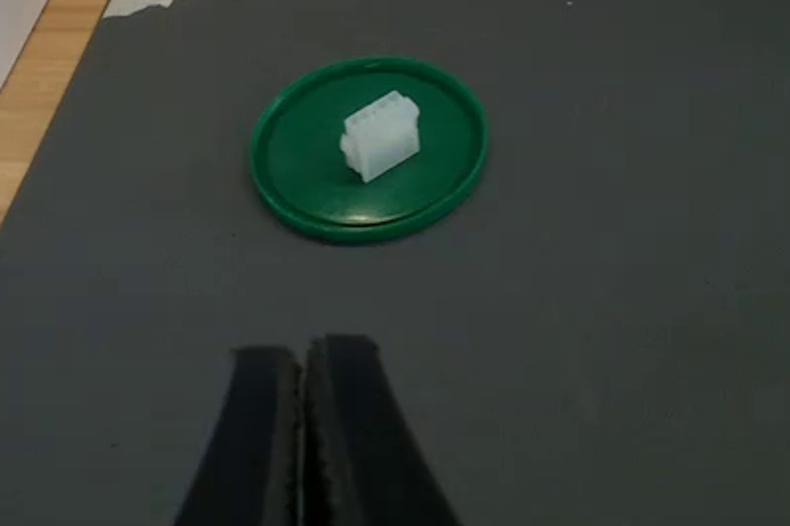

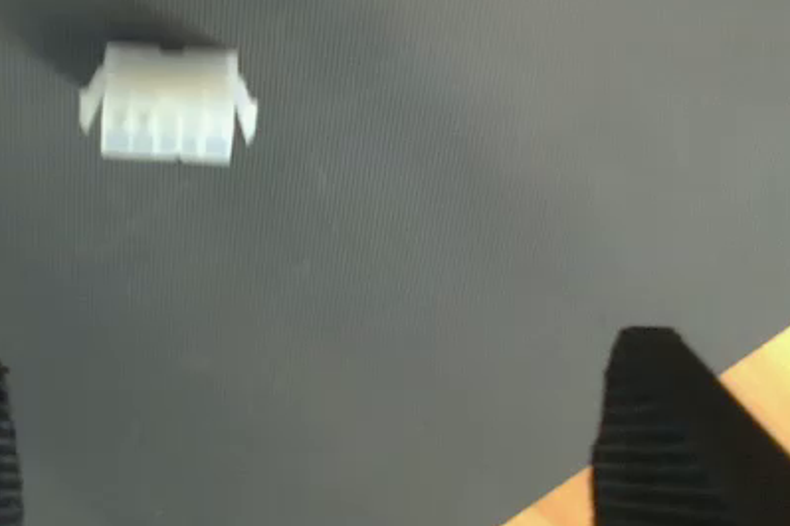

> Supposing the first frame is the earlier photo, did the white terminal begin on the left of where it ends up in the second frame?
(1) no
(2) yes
(1) no
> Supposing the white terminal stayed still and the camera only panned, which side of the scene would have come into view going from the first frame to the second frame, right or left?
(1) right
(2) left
(1) right
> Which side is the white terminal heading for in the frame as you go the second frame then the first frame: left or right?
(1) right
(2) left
(1) right
